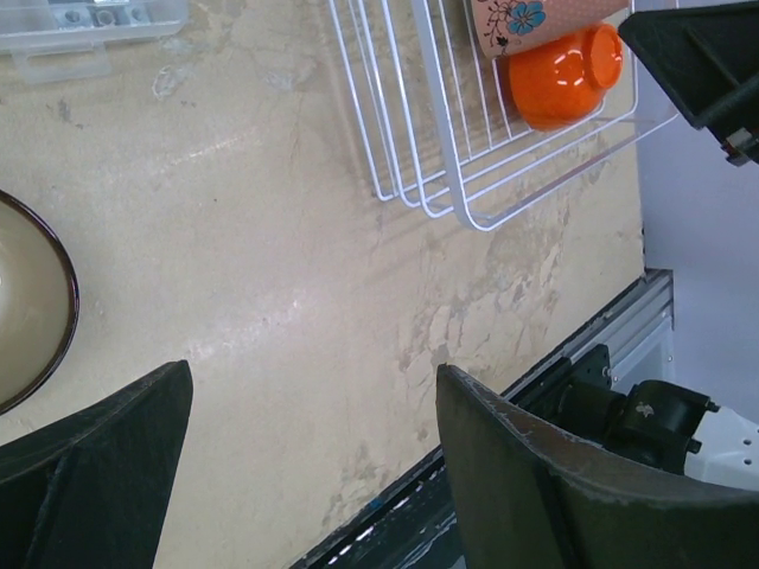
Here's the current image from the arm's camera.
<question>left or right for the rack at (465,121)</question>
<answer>The rack at (465,121) lies to the gripper's right.</answer>
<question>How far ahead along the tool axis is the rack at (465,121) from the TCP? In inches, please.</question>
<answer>The fingertips would come level with the rack at (465,121) after a forward move of 13.1 inches.</answer>
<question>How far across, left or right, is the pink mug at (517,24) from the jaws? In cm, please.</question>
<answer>Taken left-right from the claw, the pink mug at (517,24) is located 14.3 centimeters to the right.</answer>
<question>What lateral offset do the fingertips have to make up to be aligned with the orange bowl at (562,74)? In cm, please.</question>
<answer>The off-center distance of the orange bowl at (562,74) from the gripper centerline is 19.7 centimeters to the right.</answer>
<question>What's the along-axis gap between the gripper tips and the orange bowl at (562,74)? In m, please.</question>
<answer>Measured along the approach axis, the fingertips are short of the orange bowl at (562,74) by 0.340 meters.</answer>
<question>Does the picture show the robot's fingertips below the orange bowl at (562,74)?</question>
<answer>Yes.</answer>
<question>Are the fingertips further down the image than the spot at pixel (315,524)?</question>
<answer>No.</answer>
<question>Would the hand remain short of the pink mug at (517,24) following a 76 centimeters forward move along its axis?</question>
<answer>No.</answer>
